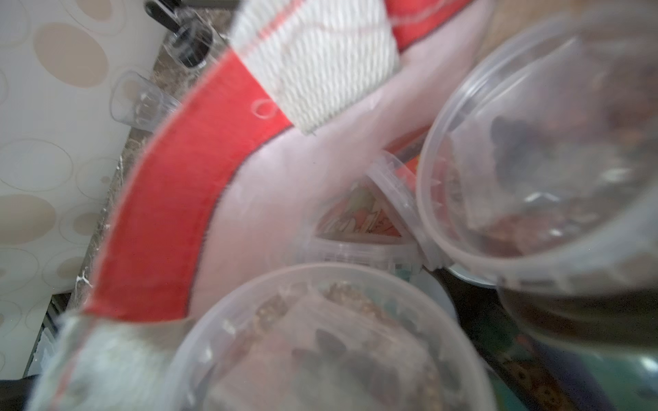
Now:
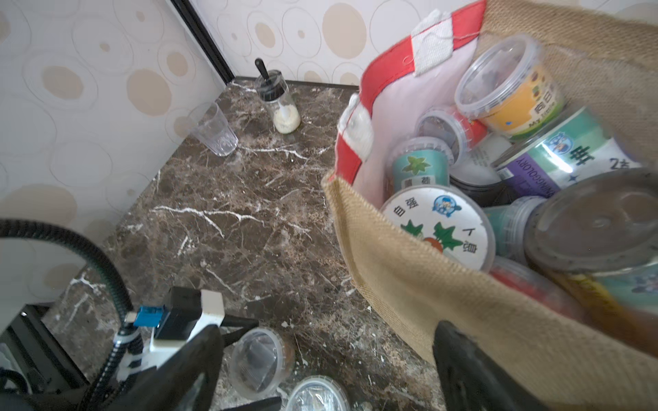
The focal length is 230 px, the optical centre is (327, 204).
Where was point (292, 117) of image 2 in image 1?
hidden
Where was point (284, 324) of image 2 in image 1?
hidden
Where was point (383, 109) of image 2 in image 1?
[251, 208]
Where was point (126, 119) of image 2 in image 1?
[60, 100]
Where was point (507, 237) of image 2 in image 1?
out of view
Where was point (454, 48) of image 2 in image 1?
[405, 44]
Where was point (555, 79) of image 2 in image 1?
out of view
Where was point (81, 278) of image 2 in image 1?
[83, 276]
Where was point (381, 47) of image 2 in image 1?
out of view
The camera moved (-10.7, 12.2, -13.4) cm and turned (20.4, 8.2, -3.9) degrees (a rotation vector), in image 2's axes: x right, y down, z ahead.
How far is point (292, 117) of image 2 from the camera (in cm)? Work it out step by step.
Same point in image 1: hidden, so can't triangulate
Estimated depth ≈ 52.0 cm
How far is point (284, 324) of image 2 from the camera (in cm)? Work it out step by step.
Same point in image 1: hidden, so can't triangulate
Estimated depth ≈ 34.8 cm
